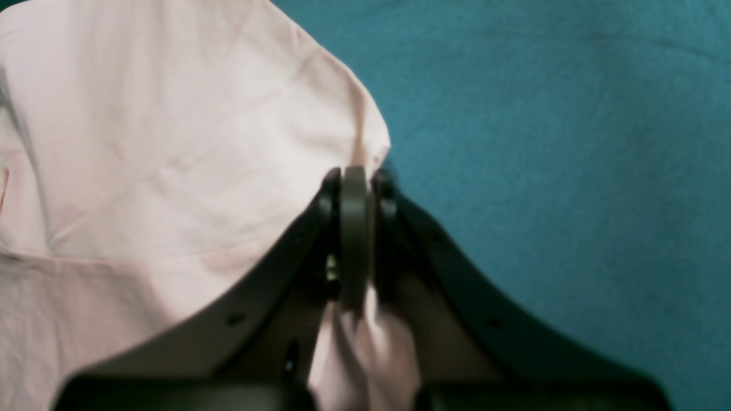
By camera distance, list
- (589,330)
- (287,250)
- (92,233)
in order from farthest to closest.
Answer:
(92,233), (589,330), (287,250)

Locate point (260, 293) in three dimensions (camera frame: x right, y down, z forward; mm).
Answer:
(-22, 18, 66)

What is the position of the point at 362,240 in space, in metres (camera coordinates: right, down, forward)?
(-0.001, 0.011, 0.097)

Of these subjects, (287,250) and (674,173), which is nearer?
(287,250)

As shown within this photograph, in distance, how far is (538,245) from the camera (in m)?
0.130

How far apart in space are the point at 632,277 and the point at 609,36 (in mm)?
109

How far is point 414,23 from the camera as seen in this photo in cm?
16.2

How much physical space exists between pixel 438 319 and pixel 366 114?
10.8 centimetres

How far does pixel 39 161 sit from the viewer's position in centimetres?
18.4

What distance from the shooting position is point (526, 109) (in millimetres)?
142

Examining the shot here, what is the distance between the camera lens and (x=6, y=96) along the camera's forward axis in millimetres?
200

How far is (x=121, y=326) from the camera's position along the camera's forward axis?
15.6 cm

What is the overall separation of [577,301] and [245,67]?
19.6 cm

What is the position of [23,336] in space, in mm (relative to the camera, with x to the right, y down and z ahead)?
(-184, 70, 163)

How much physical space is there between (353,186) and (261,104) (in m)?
0.095

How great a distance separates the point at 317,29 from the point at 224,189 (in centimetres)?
10.0

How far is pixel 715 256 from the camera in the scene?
0.390 ft

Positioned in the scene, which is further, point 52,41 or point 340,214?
point 52,41

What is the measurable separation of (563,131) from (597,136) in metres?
0.013

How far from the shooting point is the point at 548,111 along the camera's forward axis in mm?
141

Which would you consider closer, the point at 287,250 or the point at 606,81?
the point at 287,250

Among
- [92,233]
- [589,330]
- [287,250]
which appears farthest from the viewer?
[92,233]

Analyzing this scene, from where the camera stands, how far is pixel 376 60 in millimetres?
161
